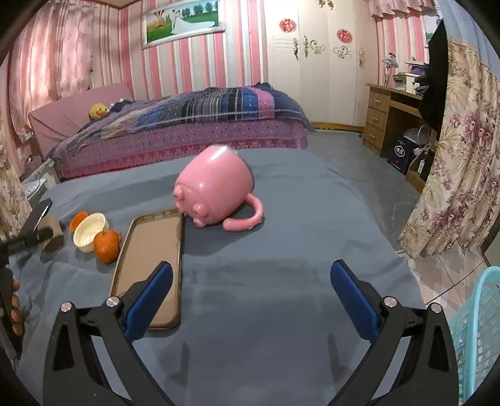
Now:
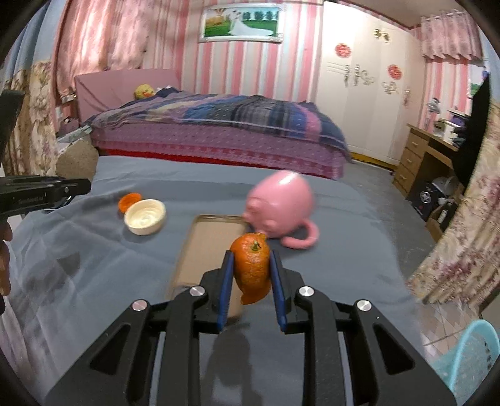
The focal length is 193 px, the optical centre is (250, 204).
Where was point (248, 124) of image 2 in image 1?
[200, 116]
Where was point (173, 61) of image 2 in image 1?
[121, 73]
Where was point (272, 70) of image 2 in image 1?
[220, 60]
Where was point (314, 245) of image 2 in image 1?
[261, 222]
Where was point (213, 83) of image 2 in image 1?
[165, 86]
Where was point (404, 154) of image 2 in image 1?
[368, 113]
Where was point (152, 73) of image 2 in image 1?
[103, 90]
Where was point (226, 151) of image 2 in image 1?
[185, 148]
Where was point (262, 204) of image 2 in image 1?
[186, 188]
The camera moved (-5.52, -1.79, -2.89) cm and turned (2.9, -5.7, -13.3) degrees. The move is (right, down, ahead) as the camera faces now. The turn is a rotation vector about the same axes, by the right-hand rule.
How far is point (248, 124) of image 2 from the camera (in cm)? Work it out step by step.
Match in image 1: (200, 116)
Lens distortion: too large to triangulate
Depth by eye ≈ 102.0 cm
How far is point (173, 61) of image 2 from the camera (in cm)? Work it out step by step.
Match in image 1: (121, 73)
Lens distortion: too large to triangulate
Depth by eye ≈ 242.4 cm
